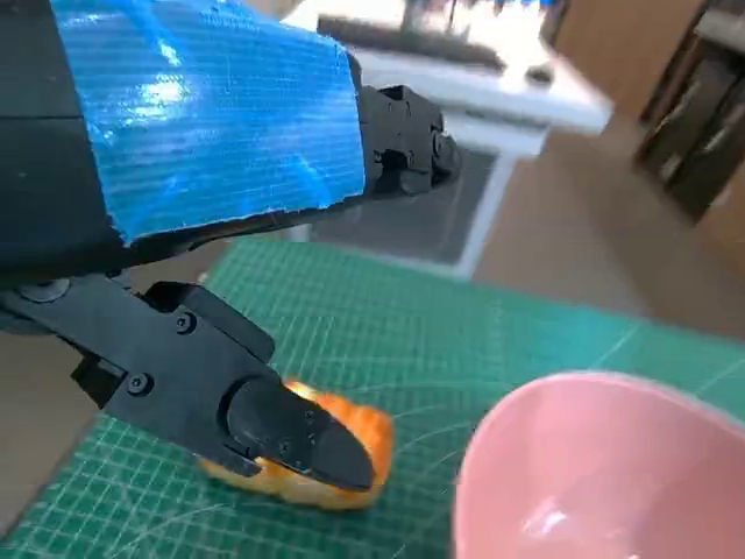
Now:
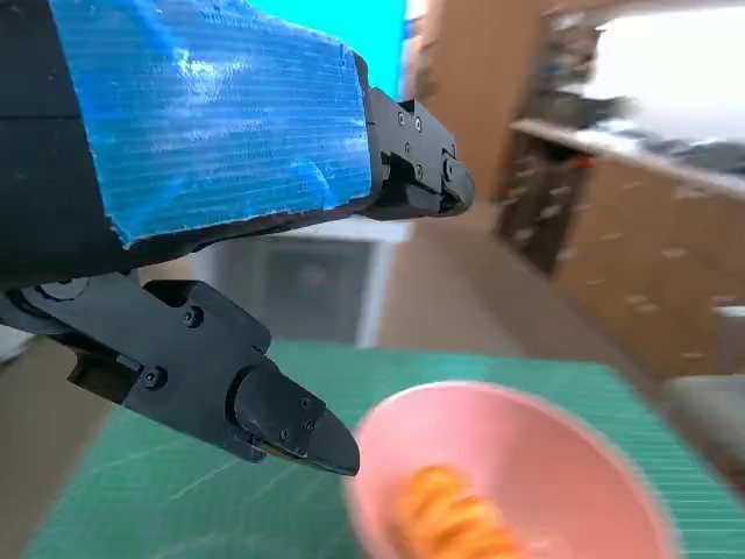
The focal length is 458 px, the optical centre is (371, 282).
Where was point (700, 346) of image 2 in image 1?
out of view
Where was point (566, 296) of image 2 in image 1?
[712, 247]
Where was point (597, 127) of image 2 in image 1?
out of view
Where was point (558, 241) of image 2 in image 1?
[717, 180]
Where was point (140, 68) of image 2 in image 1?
on the gripper
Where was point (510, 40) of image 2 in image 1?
out of view
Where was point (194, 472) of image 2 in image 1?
hidden
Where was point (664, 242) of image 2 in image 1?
out of view
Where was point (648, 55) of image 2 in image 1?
out of view
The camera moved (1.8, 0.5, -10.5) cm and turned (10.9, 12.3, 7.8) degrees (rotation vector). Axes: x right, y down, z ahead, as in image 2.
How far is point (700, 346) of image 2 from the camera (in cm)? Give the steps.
Same point in image 1: out of view, so can't triangulate
Estimated depth ≈ 163.8 cm
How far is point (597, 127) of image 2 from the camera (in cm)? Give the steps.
Same point in image 1: out of view, so can't triangulate
Estimated depth ≈ 259.1 cm
